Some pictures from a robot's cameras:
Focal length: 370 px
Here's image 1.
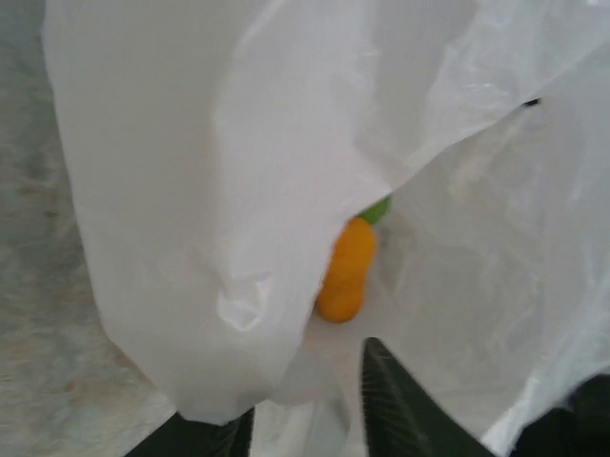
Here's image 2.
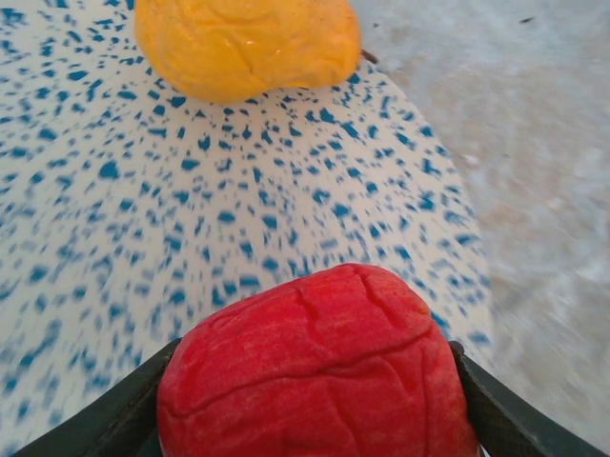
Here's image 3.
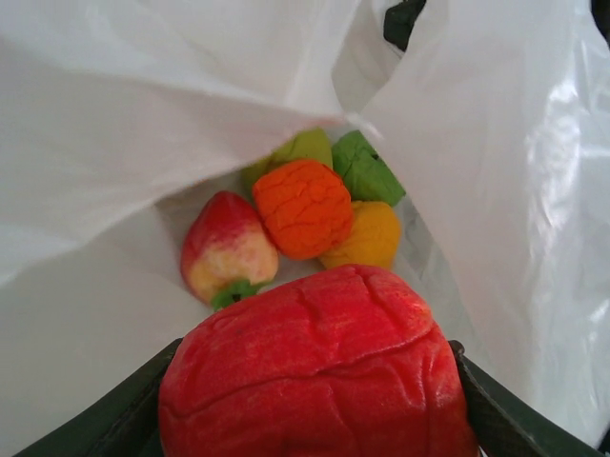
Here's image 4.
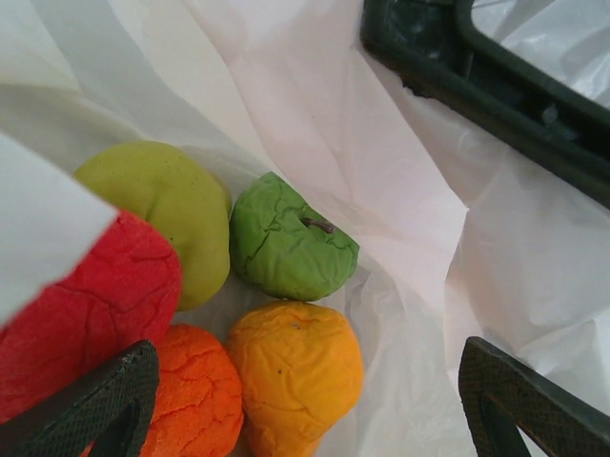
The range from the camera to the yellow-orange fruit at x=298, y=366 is 15.4 cm.
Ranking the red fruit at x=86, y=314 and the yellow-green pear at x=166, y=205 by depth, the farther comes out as the yellow-green pear.
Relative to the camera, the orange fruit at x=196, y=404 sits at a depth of 13.1 cm.
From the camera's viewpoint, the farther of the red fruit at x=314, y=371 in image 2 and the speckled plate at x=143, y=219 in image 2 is the speckled plate.
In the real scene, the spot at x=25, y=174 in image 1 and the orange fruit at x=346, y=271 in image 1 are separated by 21.2 cm, point to point.
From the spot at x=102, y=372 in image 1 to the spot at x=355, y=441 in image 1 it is 19.6 cm.
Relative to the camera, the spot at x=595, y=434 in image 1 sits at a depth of 35.6 cm.
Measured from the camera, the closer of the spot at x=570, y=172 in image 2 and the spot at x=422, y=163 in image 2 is the spot at x=422, y=163 in image 2.
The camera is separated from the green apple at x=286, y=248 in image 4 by 17.4 cm.
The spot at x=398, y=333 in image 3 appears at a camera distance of 7.1 cm.
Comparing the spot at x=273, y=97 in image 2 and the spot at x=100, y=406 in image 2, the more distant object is the spot at x=273, y=97 in image 2.
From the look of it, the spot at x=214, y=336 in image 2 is 6.8 cm from the camera.
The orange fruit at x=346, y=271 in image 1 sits 28.3 cm from the camera.
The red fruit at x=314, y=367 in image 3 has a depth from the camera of 6.5 cm.
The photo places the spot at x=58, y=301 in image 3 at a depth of 20.3 cm.
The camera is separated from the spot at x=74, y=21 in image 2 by 15.1 cm.
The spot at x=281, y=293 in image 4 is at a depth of 18.1 cm.
